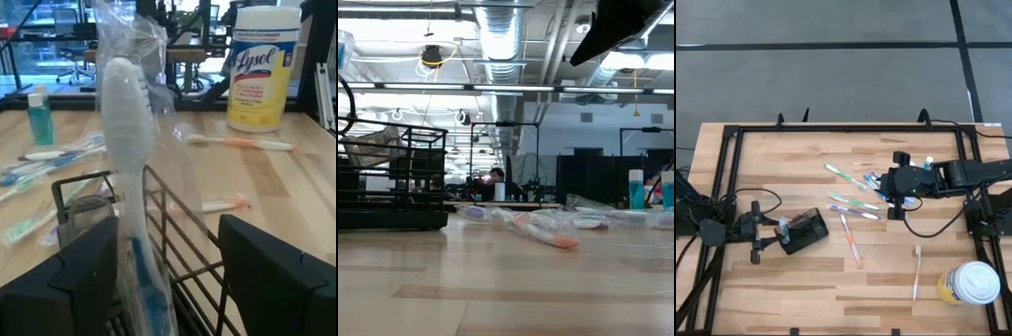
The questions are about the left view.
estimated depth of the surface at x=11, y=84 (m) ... 4.55
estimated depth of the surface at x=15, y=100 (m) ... 0.75
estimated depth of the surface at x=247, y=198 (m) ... 0.38
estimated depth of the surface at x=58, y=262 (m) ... 0.07
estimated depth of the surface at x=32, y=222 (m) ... 0.32
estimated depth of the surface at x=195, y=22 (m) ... 2.05
